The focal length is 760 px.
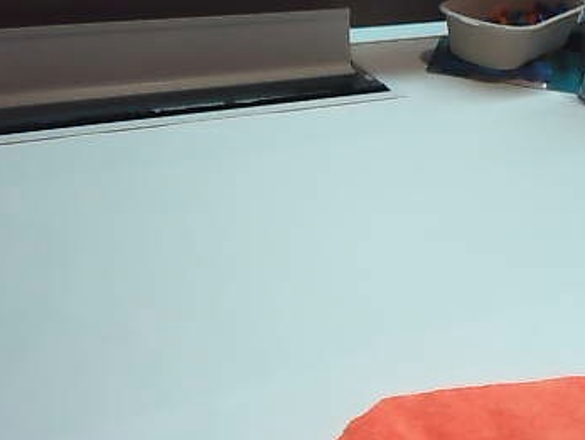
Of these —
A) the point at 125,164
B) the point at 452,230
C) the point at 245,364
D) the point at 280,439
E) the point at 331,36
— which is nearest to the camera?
the point at 280,439

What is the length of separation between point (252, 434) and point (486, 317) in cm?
15.8

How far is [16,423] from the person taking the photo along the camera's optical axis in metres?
0.370

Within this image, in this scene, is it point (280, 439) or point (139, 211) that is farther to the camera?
point (139, 211)

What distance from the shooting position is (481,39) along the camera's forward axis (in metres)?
0.747

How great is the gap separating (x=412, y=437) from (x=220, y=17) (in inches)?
19.88

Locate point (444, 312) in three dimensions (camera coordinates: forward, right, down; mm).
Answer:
(442, 89, 55)

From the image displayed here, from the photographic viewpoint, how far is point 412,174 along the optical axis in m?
0.593

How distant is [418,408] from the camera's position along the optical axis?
13.90 inches

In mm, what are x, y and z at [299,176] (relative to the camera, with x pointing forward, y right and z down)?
(586, 5, -33)

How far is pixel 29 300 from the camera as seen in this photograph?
0.450 m

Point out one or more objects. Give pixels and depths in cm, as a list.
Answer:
- tabletop (338,245): 50.4 cm

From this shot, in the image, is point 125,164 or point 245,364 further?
point 125,164

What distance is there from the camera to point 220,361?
1.331 ft

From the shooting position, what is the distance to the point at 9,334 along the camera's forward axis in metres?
0.425

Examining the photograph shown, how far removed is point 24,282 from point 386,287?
211 mm

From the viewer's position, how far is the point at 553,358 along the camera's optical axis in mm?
407

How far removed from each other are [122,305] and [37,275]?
0.197 feet
